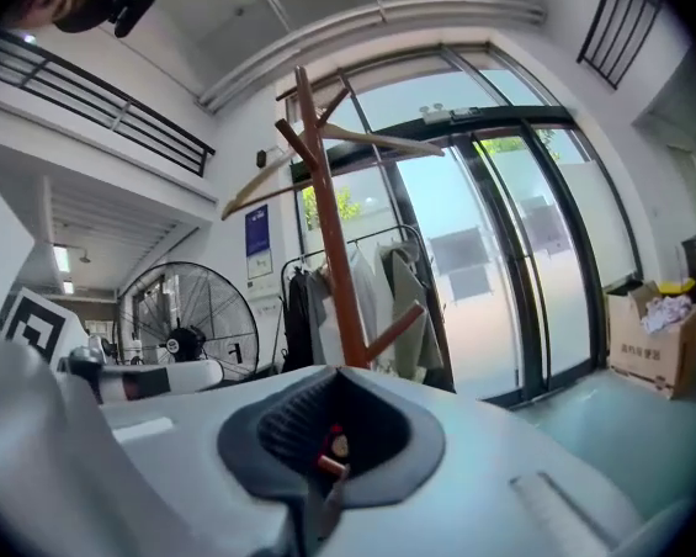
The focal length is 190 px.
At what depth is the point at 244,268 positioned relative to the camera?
151.9 centimetres

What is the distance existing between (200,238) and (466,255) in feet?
9.031

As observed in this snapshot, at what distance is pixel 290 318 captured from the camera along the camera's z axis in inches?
40.72

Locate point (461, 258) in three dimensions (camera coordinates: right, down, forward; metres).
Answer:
(0.882, -0.156, 1.327)

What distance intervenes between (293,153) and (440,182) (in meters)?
1.567

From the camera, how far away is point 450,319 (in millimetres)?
1313

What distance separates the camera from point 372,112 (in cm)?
168.2

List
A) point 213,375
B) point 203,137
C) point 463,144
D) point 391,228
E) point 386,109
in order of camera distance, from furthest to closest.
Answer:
point 203,137
point 386,109
point 463,144
point 391,228
point 213,375

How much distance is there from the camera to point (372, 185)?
1632mm

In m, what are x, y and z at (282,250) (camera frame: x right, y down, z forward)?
(-0.516, -0.220, 1.413)

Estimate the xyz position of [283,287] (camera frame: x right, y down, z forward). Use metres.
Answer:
(-0.478, 0.070, 1.341)

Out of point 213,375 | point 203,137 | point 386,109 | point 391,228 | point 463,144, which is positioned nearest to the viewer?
point 213,375

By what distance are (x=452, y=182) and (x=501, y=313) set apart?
114.9 centimetres

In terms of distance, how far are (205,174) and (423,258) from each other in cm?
295.2

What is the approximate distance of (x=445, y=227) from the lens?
1.384 metres

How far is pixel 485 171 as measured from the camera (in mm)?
1288

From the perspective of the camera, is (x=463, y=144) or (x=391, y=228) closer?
(x=391, y=228)

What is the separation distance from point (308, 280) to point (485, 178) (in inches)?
66.19

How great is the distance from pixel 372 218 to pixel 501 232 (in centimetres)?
107.8

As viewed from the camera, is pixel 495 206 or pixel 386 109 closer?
pixel 495 206

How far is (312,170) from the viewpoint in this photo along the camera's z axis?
26.1cm

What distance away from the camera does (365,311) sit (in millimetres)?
924

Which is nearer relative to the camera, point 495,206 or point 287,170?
point 495,206
